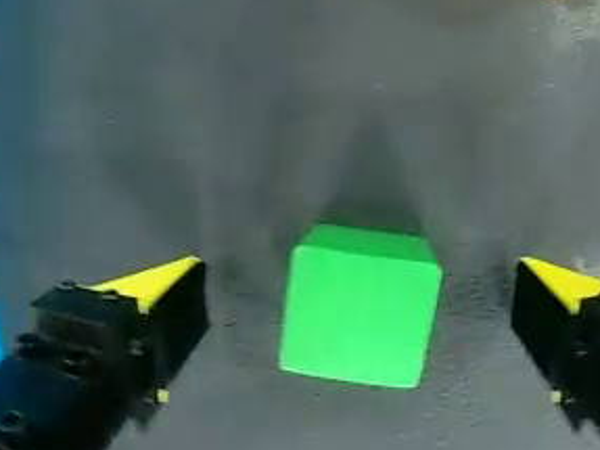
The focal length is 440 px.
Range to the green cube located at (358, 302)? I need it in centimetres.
8.6 cm
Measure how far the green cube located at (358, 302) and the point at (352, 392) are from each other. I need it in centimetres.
4.7 cm
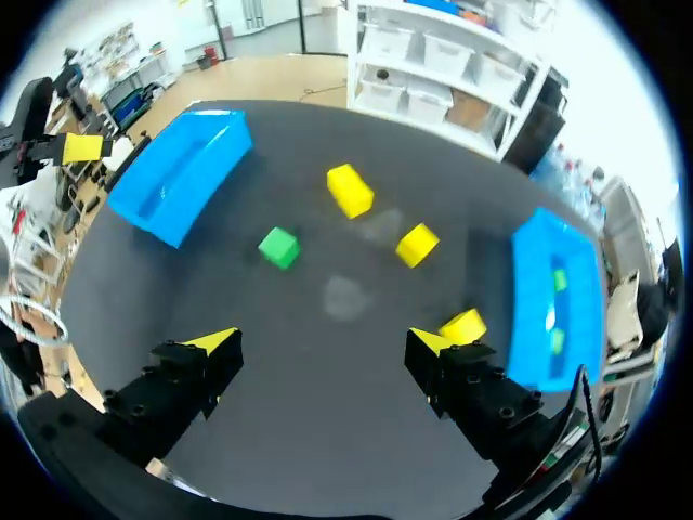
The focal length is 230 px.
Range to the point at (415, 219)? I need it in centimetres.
27.9 cm
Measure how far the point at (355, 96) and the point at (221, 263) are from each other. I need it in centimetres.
149.4 cm
